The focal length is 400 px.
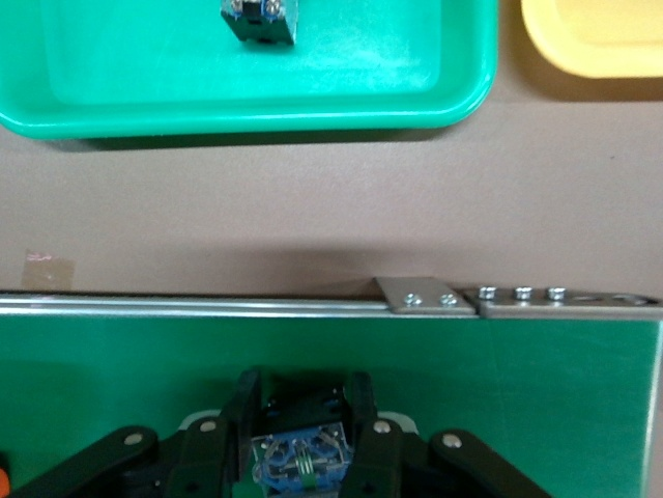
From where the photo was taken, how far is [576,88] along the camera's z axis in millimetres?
210

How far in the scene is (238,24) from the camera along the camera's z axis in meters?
0.188

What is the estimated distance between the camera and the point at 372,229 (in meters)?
0.223

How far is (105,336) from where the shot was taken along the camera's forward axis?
160mm

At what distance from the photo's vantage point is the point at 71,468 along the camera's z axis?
0.321ft

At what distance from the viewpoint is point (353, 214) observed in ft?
0.730

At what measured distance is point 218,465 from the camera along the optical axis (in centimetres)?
9.4

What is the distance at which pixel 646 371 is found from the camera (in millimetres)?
162

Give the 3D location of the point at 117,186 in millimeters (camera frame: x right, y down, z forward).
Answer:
(-122, -36, 224)

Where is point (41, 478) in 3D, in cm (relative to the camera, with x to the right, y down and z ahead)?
(-7.0, 5.4, 9.5)

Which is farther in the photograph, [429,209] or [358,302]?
[429,209]

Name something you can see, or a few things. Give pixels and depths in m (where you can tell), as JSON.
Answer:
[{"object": "button", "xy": [298, 457], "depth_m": 0.137}, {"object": "yellow tray", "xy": [591, 36]}, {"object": "green tray", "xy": [250, 98], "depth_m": 0.214}, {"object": "belt", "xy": [518, 384], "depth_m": 0.161}]

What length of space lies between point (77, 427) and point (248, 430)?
8.4 cm

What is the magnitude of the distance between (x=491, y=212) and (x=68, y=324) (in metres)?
0.209

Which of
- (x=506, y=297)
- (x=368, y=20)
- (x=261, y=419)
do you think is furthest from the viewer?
(x=368, y=20)

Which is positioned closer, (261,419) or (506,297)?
(261,419)

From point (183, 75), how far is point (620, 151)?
9.39 inches

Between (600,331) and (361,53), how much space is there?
17.2 cm
